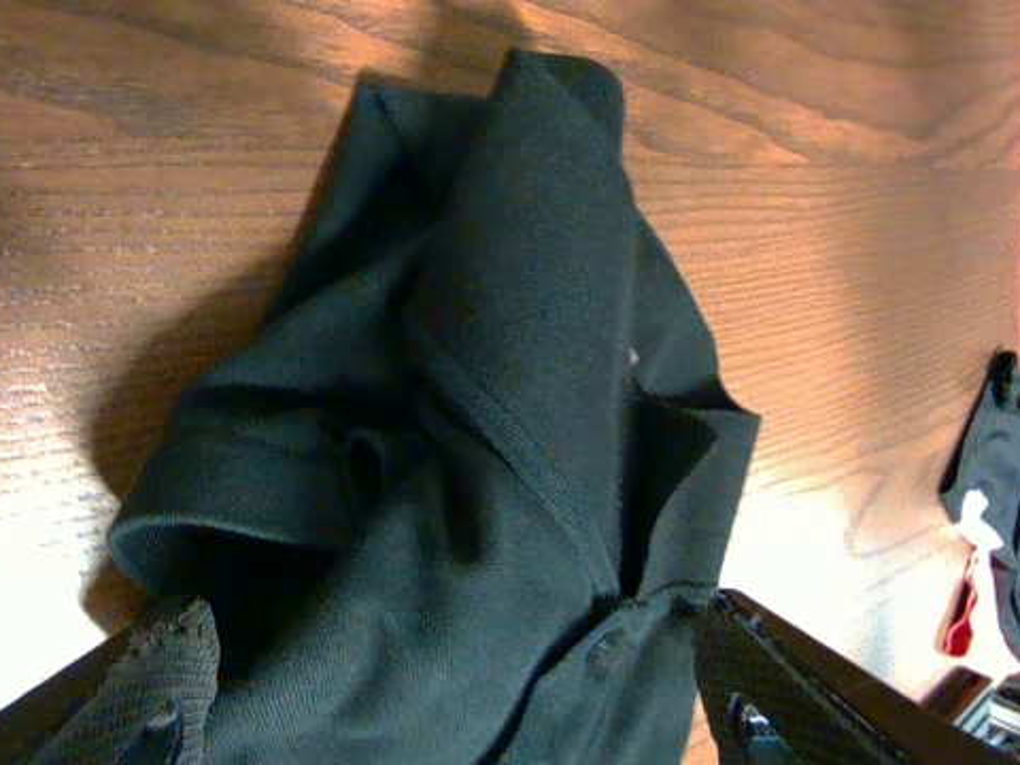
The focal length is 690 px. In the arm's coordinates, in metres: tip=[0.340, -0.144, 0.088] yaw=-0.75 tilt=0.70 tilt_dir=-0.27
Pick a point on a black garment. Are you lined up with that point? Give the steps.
Black garment: pixel (436, 496)
Going straight down, the gripper lands at: (276, 508)
Gap right in the picture ≈ 0.030 m
Gap up in the picture ≈ 0.000 m
Picture right, in the arm's axes = (cos(yaw), sin(yaw)) = (cos(-0.75), sin(-0.75)) = (0.732, -0.682)
Picture up, in the arm's axes = (-sin(yaw), cos(yaw)) = (0.682, 0.732)
Move = gap right × picture right + gap up × picture up = 0.030 × (0.732, -0.682) + 0.000 × (0.682, 0.732) = (0.022, -0.020) m
Goal = tip + move = (0.340, -0.144) + (0.022, -0.020) = (0.362, -0.164) m
Length of the move = √(0.022² + (-0.020)²) = 0.030 m
Lined up (within 0.02 m)? 0.030 ≥ 0.02, so no
